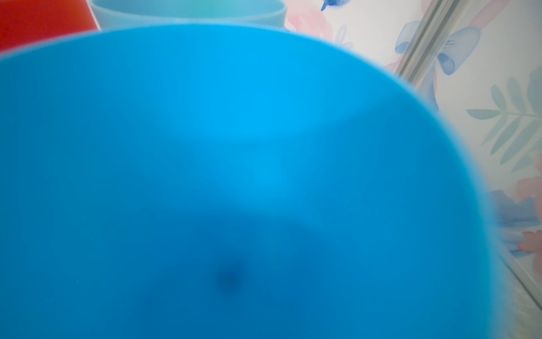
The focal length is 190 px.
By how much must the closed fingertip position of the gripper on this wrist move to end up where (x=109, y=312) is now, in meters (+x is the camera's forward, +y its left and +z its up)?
(0.003, 0.078, -0.018)

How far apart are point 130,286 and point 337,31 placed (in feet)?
1.458

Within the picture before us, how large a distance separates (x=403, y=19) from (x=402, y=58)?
2.37 inches

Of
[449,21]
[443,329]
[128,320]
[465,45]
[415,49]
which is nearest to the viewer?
[443,329]

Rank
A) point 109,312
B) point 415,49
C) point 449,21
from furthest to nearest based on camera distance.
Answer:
point 415,49
point 449,21
point 109,312

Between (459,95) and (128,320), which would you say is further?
(459,95)

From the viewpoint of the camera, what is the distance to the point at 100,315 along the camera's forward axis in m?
0.094

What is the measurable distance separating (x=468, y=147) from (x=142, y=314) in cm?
43.1

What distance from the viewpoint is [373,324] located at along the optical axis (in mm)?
65

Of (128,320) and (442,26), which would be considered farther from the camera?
(442,26)

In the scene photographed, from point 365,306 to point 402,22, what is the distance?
0.457m

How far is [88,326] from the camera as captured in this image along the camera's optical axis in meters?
0.088

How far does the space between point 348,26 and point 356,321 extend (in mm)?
423

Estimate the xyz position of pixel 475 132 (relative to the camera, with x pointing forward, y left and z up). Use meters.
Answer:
(0.276, -0.316, 0.050)

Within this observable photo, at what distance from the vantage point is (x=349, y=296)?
0.082 m

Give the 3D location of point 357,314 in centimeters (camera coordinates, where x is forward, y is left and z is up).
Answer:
(7.4, -3.8, -5.3)

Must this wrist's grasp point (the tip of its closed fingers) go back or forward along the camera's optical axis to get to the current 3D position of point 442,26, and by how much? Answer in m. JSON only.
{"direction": "forward", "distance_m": 0.222}

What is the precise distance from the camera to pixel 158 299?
0.286 ft

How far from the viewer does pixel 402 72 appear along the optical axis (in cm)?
37.9

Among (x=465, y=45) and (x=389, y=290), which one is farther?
(x=465, y=45)

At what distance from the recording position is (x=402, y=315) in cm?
5.4

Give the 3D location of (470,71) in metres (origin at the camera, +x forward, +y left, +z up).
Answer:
(0.281, -0.314, 0.135)

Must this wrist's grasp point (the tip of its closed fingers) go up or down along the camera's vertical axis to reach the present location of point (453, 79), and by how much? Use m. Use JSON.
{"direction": "up", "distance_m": 0.185}

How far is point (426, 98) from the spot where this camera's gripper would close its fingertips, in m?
0.428

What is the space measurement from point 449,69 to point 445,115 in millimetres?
69

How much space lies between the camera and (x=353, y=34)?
0.354m

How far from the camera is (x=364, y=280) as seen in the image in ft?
0.241
